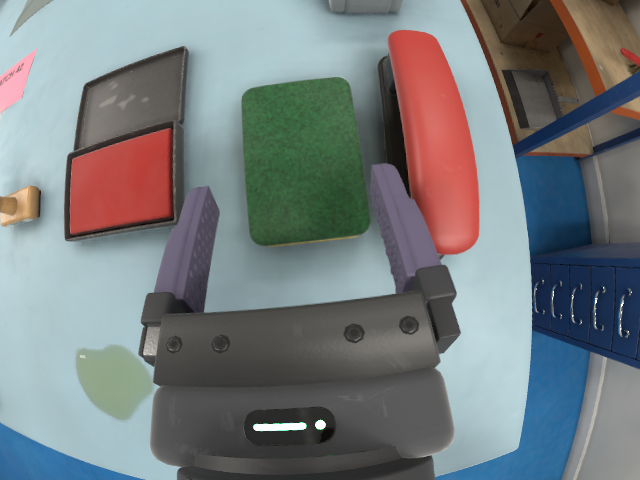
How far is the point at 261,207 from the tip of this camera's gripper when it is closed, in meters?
0.034

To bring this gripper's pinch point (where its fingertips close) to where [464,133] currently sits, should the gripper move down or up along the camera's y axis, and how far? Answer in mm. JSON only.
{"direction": "up", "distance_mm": 31}

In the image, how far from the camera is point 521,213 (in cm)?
18.6

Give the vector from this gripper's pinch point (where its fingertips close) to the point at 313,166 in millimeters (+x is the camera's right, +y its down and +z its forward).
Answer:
(9, -17, 29)

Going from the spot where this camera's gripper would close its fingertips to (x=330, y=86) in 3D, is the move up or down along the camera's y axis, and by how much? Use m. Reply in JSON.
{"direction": "up", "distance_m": 0.066}

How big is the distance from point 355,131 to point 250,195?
0.067 metres

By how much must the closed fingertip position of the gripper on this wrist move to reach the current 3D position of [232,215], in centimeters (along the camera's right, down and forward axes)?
(-4.4, 0.7, 6.1)

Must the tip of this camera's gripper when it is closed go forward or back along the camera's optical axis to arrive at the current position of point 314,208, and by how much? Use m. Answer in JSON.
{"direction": "forward", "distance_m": 0.028}

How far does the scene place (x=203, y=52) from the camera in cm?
19.4

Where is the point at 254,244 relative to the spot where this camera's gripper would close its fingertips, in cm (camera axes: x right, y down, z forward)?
(-2.9, 2.5, 6.0)

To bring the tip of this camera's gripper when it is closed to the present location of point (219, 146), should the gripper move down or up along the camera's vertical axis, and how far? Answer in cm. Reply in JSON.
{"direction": "up", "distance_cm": 4.1}

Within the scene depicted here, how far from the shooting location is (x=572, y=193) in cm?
92.1

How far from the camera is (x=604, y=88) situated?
0.412 metres

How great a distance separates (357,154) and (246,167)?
0.199 ft

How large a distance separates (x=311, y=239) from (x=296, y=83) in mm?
92

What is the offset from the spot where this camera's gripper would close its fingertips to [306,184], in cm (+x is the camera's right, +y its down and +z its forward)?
(0.5, -0.7, 2.9)

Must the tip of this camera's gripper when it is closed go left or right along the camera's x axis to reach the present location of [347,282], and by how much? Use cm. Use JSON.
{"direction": "right", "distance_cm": 3.0}

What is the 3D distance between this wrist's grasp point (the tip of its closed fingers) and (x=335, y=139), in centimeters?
4.9

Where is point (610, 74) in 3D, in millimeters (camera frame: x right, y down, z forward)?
(719, -410, 409)

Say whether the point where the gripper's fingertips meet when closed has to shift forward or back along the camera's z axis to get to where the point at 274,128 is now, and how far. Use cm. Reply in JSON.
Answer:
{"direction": "forward", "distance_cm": 3.0}
